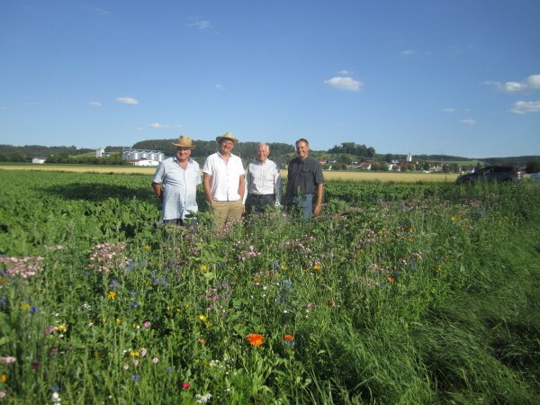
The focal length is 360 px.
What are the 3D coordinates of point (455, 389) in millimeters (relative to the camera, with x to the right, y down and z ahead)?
(1207, 1213, 2312)

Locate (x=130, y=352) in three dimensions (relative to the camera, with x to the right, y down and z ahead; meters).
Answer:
(-0.86, 0.93, 2.21)

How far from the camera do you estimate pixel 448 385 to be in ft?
7.89

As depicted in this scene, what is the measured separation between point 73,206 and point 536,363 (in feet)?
28.8

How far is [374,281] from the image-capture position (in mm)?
3387

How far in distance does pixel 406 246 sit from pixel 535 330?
1745 mm

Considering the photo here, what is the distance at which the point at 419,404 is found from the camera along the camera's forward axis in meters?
2.10

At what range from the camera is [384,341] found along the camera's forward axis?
263 centimetres

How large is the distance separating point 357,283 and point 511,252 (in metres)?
2.99

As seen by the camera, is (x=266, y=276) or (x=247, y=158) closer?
(x=266, y=276)

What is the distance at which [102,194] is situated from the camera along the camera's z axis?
14.1 metres

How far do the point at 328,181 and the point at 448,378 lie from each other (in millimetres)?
29967

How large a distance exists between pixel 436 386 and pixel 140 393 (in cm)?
178

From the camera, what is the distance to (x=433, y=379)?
2.50m

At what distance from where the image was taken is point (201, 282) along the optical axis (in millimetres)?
3162

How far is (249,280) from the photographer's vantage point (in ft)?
11.3

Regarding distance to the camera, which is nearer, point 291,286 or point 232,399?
point 232,399

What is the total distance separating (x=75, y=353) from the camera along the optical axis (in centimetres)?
211

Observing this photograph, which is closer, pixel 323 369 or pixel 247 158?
pixel 323 369

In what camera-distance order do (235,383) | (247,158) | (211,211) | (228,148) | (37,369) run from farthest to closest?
1. (247,158)
2. (228,148)
3. (211,211)
4. (235,383)
5. (37,369)

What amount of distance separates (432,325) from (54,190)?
57.4ft

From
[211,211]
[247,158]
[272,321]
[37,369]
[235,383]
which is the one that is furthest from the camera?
[247,158]

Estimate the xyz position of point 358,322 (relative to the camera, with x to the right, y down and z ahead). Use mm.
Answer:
(765, 1037, 3074)
